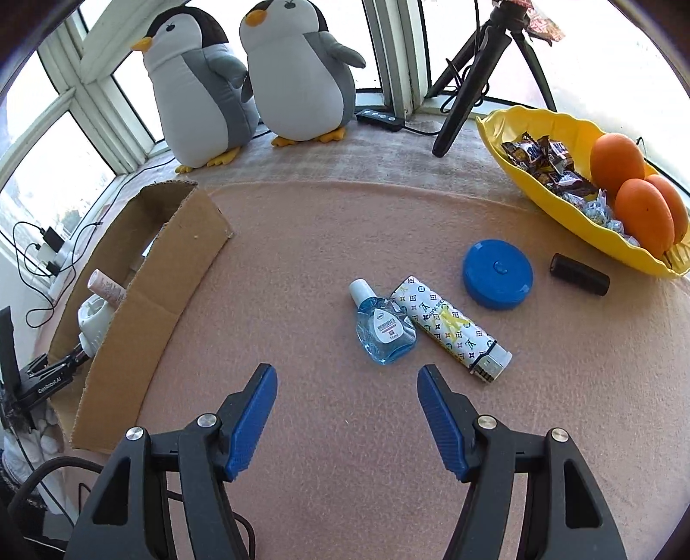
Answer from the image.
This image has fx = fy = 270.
Input: Versus the blue lid, is the cardboard box located at (161, 298) further right or further left in the image?
Output: left
Input: Is the small bottle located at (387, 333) too wide to be grasped by fingers that can open only to 7 centimeters?
Output: no
Input: In comparison with the small bottle, is the cardboard box located at (161, 298) positioned left or right in the photo?
Output: left
